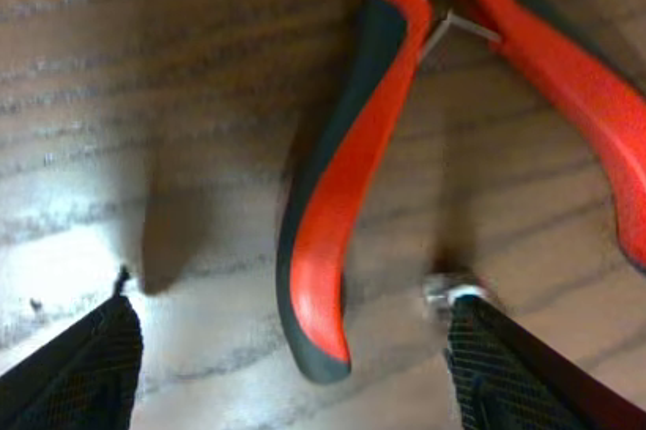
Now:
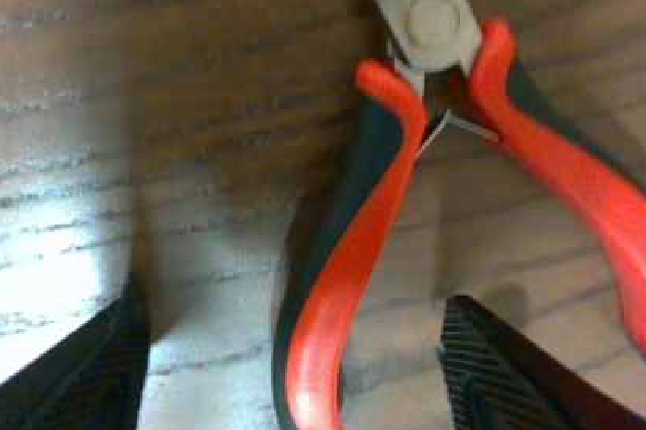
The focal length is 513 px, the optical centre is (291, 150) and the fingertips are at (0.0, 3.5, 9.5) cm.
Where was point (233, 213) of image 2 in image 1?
[239, 119]
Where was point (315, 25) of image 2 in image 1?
out of view
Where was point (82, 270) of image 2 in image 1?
[92, 176]
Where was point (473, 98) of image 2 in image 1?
out of view
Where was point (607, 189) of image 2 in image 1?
[608, 93]
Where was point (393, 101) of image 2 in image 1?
out of view
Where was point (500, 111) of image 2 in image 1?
[503, 8]
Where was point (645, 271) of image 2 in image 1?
[642, 177]
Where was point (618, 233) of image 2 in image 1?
[617, 139]
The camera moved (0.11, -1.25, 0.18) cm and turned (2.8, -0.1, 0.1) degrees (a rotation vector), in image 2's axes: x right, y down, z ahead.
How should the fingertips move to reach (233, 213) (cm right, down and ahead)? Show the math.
Match in image 1: (239, 119)
Lens distortion: small
Without the rotation = (239, 119) rotated by (-2.8, 0.1, -0.1) degrees = (240, 144)
Shift in y = 144 − 213 = -69 px
Pixels from centre = 144 − 150 = -6 px
Depth = (focal length × move down − pixels from centre × move ahead) ÷ shift = (513 × (-1.25) − (-6) × 0.18) ÷ (-69) = (-641.25 − (-1.08)) ÷ (-69) = -640.17 ÷ (-69) = 9.3 cm
Right of the camera = (x − centre x) × depth ÷ focal length = (233 − 291) × 9.3 ÷ 513 = -1.1 cm
Down from the camera = (y − centre y) × depth ÷ focal length = (213 − 150) × 9.3 ÷ 513 = 1.1 cm
Offset = (right, down, depth) − fingertips = (-1.1, 1.1, 9.3) − (0.0, 3.5, 9.5) = (-1.1, -2.4, -0.2) cm
Between the fingers? no
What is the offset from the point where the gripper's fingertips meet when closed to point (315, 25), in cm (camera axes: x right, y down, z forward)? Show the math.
Match in image 1: out of view, so can't triangulate
Depth ≈ 8.6 cm
Right of the camera = (x − centre x) × depth ÷ focal length = (315 − 291) × 8.6 ÷ 513 = 0.4 cm
Down from the camera = (y − centre y) × depth ÷ focal length = (25 − 150) × 8.6 ÷ 513 = -2.1 cm
Offset = (right, down, depth) − fingertips = (0.4, -2.1, 8.6) − (0.0, 3.5, 9.5) = (0.4, -5.6, -0.9) cm
Between the fingers? no
